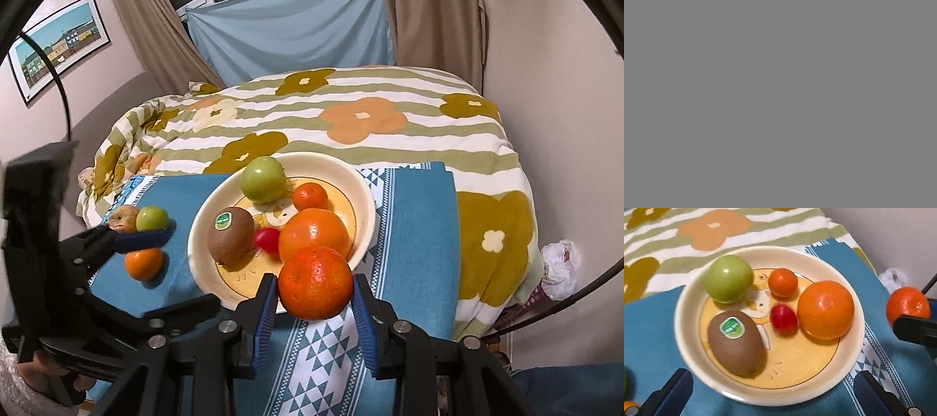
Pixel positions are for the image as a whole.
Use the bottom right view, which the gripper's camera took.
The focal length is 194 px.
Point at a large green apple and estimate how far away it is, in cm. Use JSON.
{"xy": [728, 278], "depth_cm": 19.8}
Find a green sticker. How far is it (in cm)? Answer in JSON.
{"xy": [732, 328], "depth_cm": 16.5}
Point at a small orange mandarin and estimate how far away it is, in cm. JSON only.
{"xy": [782, 282], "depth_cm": 21.7}
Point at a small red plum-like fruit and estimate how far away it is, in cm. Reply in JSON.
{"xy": [783, 319], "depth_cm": 18.8}
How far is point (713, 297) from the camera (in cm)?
20.7
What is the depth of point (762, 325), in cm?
21.5
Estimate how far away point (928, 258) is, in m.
0.52
